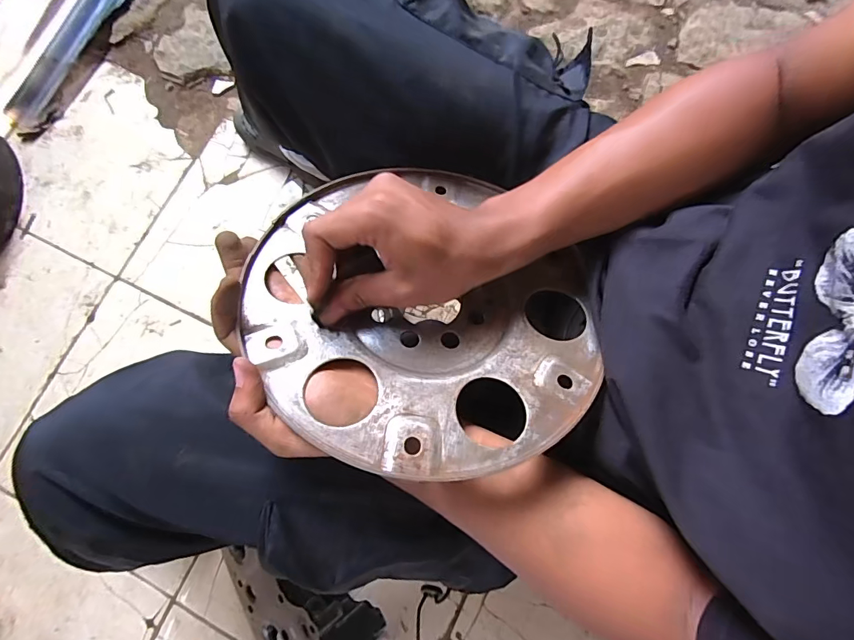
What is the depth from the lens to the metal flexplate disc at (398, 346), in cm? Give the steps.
Opposite edges: (240, 325), (595, 327)
Real span parallel to the image plane ≈ 26.8 cm
Span in pixels = √((595 - 240)² + (327 - 325)²) = 355 px
Focal length ≈ 450 px
Depth = focal length · real span / span in pixels = 450 · 26.8 / 355 = 34.0 cm
